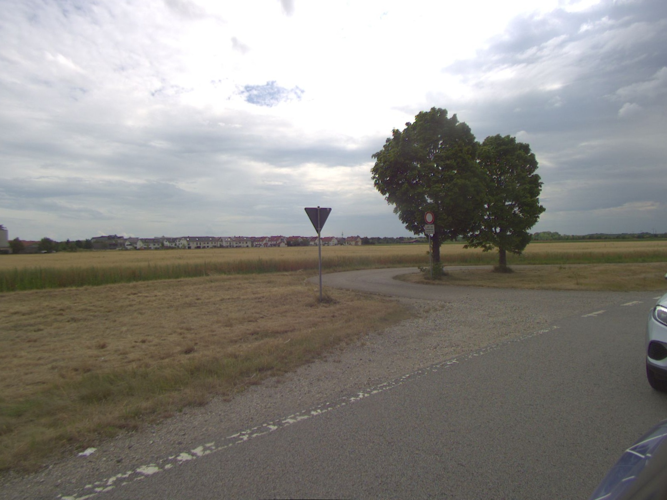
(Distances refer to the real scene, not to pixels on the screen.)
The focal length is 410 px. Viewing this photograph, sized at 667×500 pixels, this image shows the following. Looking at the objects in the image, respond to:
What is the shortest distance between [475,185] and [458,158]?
1485mm

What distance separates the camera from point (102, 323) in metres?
8.68

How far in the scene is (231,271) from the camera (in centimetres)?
2360

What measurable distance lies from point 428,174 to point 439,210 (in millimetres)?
1730

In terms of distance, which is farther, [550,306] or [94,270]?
[94,270]

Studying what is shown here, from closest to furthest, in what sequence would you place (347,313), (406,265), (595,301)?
(347,313)
(595,301)
(406,265)

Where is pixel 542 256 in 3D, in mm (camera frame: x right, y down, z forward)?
(17810, 515, 36734)

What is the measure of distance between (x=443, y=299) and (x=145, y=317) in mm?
8358

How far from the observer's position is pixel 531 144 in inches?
1046

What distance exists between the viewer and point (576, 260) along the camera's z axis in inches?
1335

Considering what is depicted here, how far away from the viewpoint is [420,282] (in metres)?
18.9

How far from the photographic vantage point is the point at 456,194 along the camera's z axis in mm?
23095

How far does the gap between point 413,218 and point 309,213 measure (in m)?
11.7

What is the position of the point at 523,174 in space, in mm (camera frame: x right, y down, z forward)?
(11119, -4277, 25047)

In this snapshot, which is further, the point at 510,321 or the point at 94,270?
the point at 94,270

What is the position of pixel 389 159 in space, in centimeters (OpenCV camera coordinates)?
(276, -434, 2089)

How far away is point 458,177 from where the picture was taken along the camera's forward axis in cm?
1971

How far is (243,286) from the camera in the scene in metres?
16.2

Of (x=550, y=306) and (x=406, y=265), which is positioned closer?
(x=550, y=306)

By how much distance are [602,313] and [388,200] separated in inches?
492

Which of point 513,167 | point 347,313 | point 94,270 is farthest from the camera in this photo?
point 513,167

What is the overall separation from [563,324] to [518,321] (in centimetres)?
87

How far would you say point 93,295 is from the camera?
13004 mm
